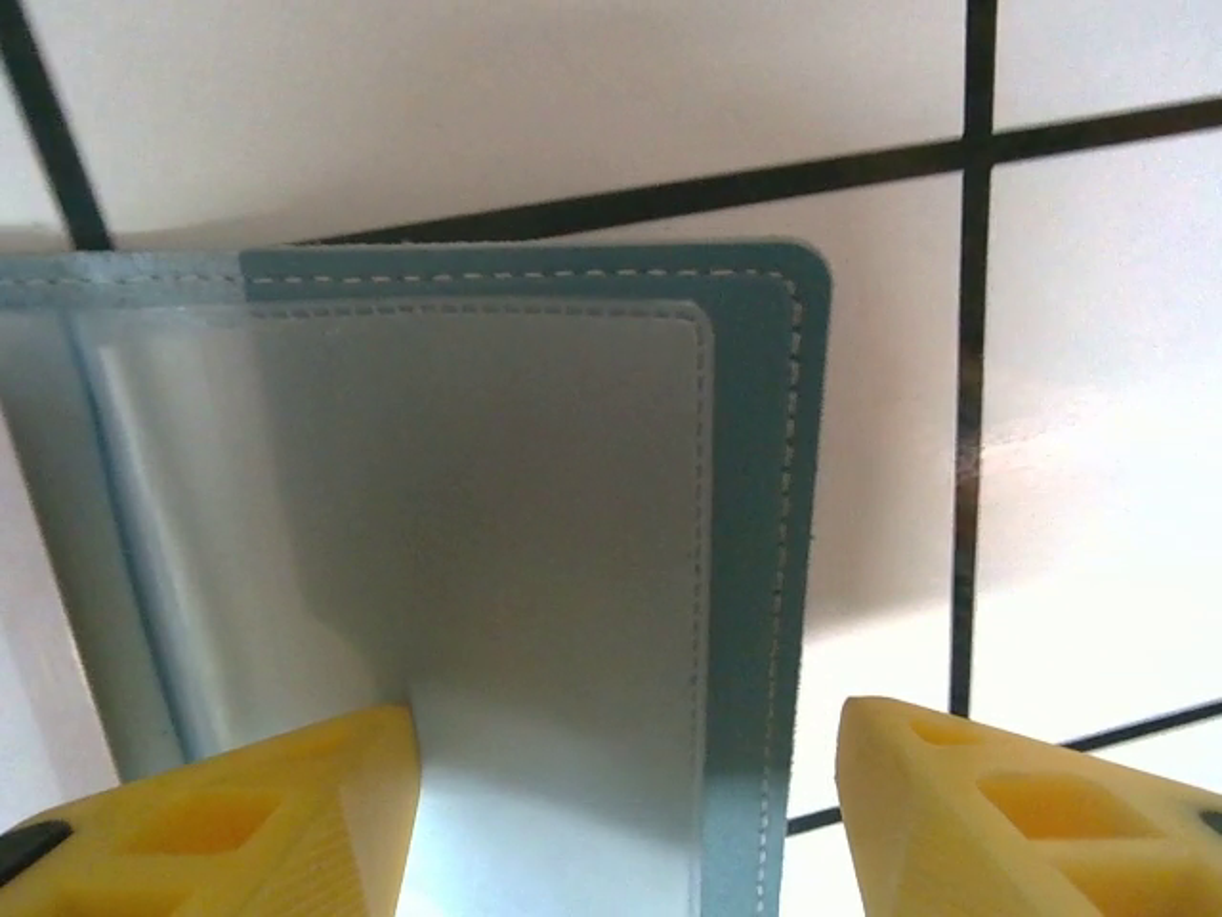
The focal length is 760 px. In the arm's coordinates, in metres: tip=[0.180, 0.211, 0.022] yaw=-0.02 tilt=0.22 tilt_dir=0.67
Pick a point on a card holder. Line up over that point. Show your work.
Card holder: pixel (556, 537)
Where the gripper would land: (620, 722)
Offset right in the picture ≈ -0.008 m
Offset up in the picture ≈ 0.026 m
Picture right, in the arm's axes = (cos(yaw), sin(yaw)) = (cos(-0.02), sin(-0.02)) = (1.000, -0.020)
Picture up, in the arm's axes = (-sin(yaw), cos(yaw)) = (0.020, 1.000)
Move = offset right × picture right + offset up × picture up = -0.008 × (1.000, -0.020) + 0.026 × (0.020, 1.000) = (-0.007, 0.026) m
New position = tip + move = (0.180, 0.211) + (-0.007, 0.026) = (0.173, 0.237) m
Length of the move = √((-0.007)² + 0.026²) = 0.027 m
Already lined up (within 0.02 m)? 0.027 ≥ 0.02, so no
